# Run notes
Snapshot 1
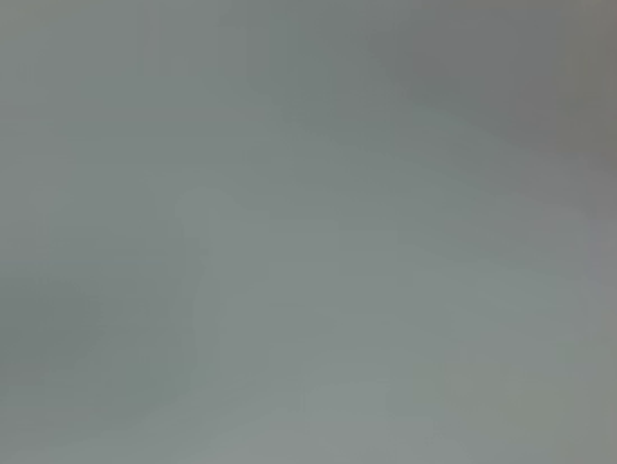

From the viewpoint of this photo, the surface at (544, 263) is 42.3 cm away.
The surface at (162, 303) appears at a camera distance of 40.3 cm.
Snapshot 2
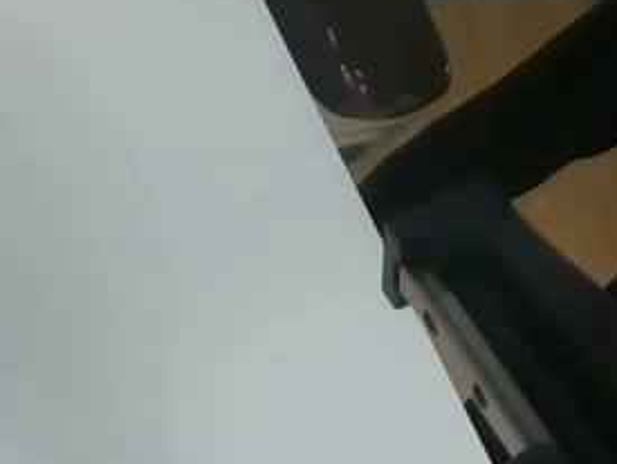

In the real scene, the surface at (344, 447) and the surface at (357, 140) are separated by 87.9 cm, point to point.
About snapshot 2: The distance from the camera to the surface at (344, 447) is 59.6 cm.
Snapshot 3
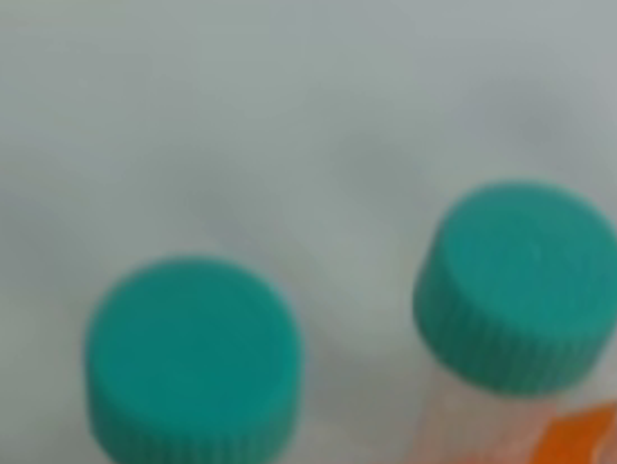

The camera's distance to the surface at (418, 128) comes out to 30.7 cm.
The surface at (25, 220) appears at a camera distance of 27.8 cm.
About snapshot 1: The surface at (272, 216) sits 42.6 cm from the camera.
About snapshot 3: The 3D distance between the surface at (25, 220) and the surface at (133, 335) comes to 16.2 cm.
